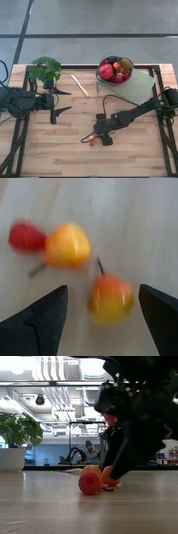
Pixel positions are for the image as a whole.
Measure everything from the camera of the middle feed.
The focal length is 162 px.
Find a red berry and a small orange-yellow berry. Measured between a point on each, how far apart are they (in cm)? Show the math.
Red berry: pixel (26, 237), depth ≈ 11.3 cm
Small orange-yellow berry: pixel (109, 299), depth ≈ 9.3 cm
Offset across the image ≈ 6.9 cm
Depth offset = 11.3 - 9.3 = 2.0 cm
Distance = √(offset across the image² + depth offset²) = √(6.9² + 2.0²) = 7.2 cm
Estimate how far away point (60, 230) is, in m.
0.104
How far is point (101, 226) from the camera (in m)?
0.133
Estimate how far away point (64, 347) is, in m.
0.112
